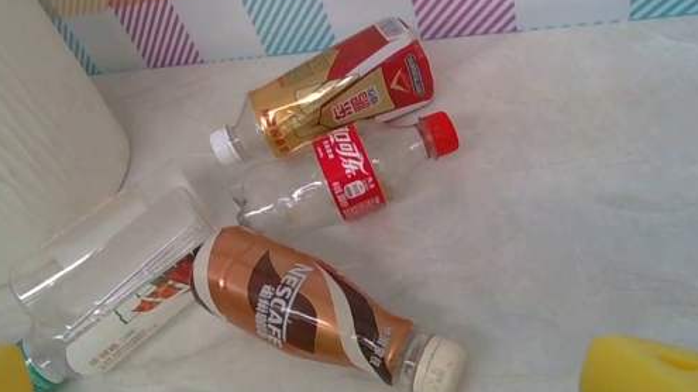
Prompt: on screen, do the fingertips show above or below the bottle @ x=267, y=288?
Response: The fingertips appear below the bottle @ x=267, y=288 in the 2D image.

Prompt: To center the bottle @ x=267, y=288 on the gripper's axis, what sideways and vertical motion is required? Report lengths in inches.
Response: Shift 0.7 in to the left and 5.2 in down.

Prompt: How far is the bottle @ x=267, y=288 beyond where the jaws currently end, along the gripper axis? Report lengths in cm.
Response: 18.3 cm along the approach axis.

